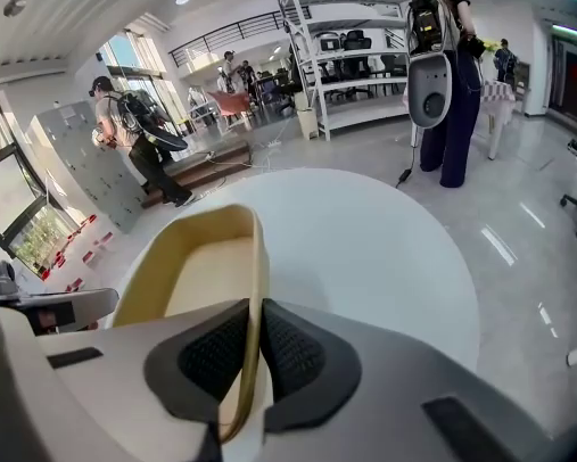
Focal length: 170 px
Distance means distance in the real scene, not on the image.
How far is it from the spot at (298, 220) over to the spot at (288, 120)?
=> 8.5 ft
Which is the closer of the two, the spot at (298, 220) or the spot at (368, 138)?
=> The spot at (298, 220)
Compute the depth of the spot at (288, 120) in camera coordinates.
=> 7.4 ft
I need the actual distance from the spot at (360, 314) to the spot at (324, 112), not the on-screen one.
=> 7.3 ft
